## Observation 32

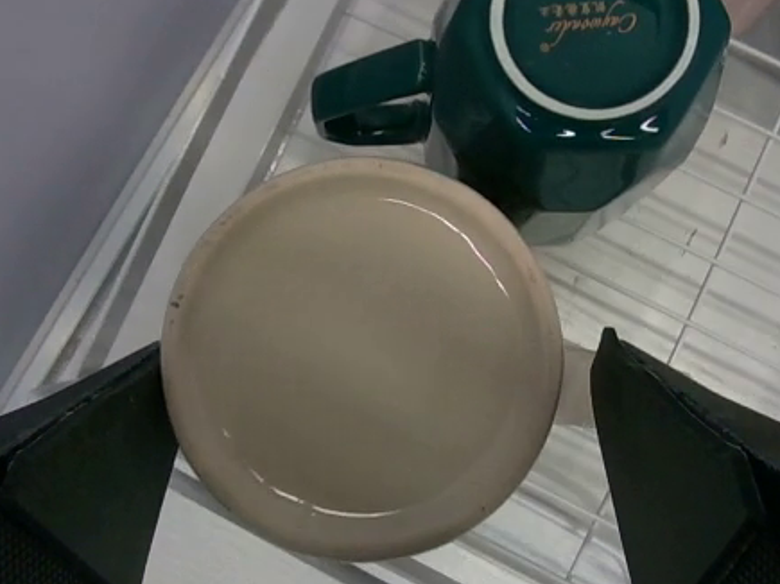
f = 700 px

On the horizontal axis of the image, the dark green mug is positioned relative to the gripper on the right.
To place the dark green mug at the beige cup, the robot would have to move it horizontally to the left in the image.
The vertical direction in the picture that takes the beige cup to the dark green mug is up.
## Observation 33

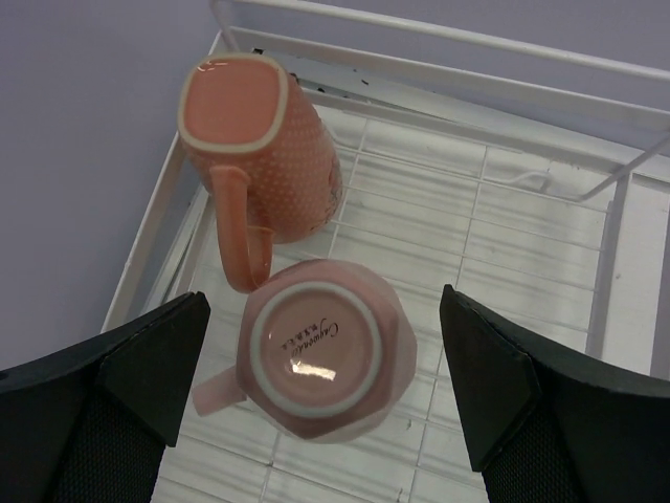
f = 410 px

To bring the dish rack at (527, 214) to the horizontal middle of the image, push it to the left.
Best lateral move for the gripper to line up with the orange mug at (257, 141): left.
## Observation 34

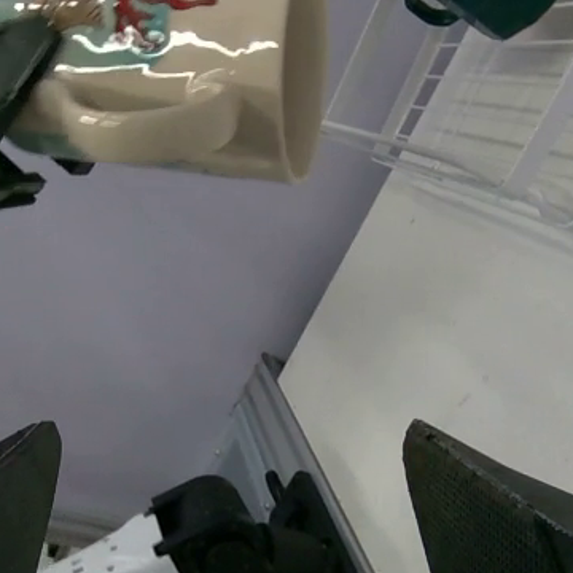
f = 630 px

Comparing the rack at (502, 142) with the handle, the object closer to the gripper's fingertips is the handle.
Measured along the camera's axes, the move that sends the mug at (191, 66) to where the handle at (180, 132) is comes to 0.5 cm left, 1.9 cm down and 1.6 cm forward.
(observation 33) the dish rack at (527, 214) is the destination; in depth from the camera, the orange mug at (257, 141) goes farther
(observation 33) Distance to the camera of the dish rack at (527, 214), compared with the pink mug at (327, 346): farther.
